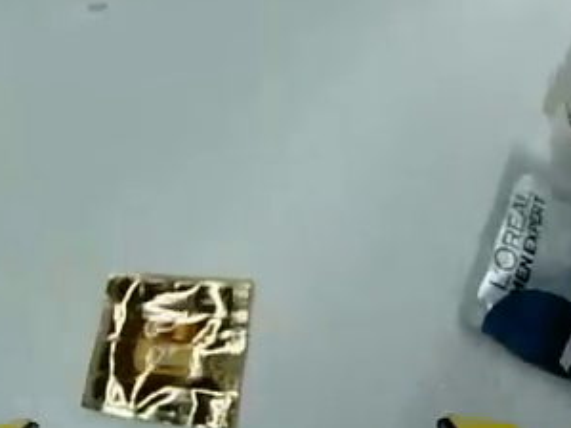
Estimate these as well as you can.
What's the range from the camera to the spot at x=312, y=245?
The estimated depth of the spot at x=312, y=245 from the camera is 0.178 metres.

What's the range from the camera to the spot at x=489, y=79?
The estimated depth of the spot at x=489, y=79 from the camera is 0.244 metres.

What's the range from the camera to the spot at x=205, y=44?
The estimated depth of the spot at x=205, y=44 from the camera is 0.254 metres.

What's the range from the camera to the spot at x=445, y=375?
The estimated depth of the spot at x=445, y=375 from the camera is 0.148 metres.

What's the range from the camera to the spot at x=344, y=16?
The estimated depth of the spot at x=344, y=16 from the camera is 0.274 metres.

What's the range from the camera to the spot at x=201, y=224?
The estimated depth of the spot at x=201, y=224 from the camera is 0.183 metres.

